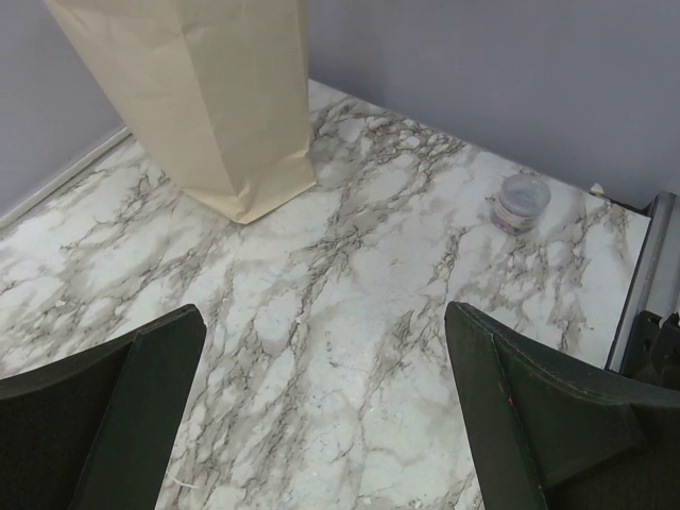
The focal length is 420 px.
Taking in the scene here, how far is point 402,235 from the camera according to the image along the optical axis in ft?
1.76

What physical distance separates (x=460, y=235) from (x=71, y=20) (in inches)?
18.97

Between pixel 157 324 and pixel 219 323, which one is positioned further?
pixel 219 323

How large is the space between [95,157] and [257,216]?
0.933ft

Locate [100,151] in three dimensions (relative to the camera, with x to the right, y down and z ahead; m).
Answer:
(-0.365, -0.164, 0.619)

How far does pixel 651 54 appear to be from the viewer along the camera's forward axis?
46.6 centimetres

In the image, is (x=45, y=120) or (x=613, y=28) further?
(x=45, y=120)

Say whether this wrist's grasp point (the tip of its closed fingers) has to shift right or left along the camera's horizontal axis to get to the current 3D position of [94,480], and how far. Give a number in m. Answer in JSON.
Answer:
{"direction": "left", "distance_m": 0.043}

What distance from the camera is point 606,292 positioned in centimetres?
49.3

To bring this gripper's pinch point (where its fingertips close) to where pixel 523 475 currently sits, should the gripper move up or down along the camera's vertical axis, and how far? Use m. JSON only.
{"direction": "down", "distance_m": 0.028}

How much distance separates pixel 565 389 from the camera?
0.238ft

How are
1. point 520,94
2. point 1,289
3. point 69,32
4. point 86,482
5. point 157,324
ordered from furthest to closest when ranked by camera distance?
point 520,94 → point 1,289 → point 69,32 → point 157,324 → point 86,482

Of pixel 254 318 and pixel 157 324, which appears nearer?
pixel 157 324

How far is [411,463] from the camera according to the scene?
1.291ft

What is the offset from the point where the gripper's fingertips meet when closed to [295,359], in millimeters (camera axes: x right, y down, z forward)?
(-44, 88, 299)

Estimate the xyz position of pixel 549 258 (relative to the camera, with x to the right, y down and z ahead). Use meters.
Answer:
(0.258, -0.002, 0.519)

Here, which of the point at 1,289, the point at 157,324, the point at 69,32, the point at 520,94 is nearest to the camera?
the point at 157,324

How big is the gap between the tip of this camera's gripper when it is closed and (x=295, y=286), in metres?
0.35

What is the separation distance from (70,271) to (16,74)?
0.25m

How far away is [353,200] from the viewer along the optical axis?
1.864 ft

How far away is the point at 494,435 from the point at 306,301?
1.278 feet

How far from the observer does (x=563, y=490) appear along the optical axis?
2.90 inches

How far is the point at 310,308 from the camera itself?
18.91 inches

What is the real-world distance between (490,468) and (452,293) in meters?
0.39

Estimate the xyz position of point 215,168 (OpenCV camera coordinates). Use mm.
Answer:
(-146, -105, 471)

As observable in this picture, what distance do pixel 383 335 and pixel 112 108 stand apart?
530mm

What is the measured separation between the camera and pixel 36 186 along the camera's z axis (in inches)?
22.83
